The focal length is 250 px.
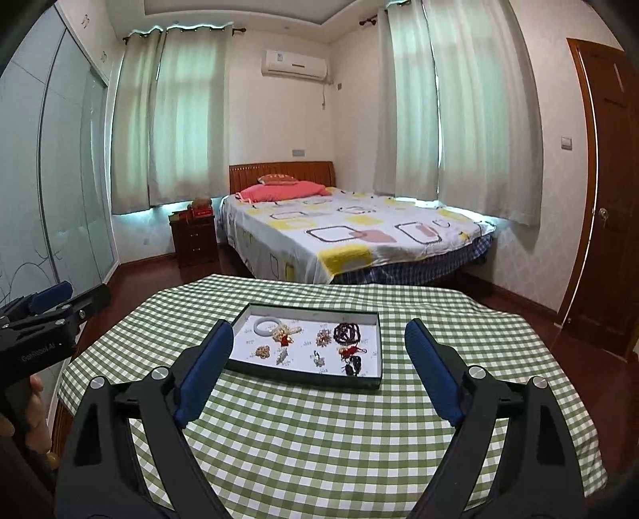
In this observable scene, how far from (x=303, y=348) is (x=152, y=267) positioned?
246.6 centimetres

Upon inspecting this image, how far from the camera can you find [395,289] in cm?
76.6

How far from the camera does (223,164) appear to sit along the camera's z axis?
2.347 metres

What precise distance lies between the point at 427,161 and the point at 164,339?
209.9 cm

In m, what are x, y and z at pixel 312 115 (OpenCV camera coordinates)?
(-0.099, -1.852, 2.823)

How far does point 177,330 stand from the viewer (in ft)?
1.779

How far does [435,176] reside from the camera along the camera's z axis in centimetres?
184.2

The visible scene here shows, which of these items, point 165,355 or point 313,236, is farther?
point 313,236

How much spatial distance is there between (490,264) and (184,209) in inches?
114.17

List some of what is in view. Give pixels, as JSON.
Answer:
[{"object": "dark bead bracelet", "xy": [346, 332]}]

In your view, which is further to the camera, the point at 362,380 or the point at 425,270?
the point at 425,270

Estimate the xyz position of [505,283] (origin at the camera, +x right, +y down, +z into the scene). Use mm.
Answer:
(1410, 196, 1472)

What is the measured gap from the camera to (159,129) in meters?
1.880

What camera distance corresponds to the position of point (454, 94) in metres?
1.408

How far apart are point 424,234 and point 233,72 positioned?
8.947ft

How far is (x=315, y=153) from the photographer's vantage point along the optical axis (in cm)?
301.3

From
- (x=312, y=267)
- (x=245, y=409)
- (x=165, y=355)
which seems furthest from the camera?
(x=312, y=267)

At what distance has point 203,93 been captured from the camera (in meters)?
2.013
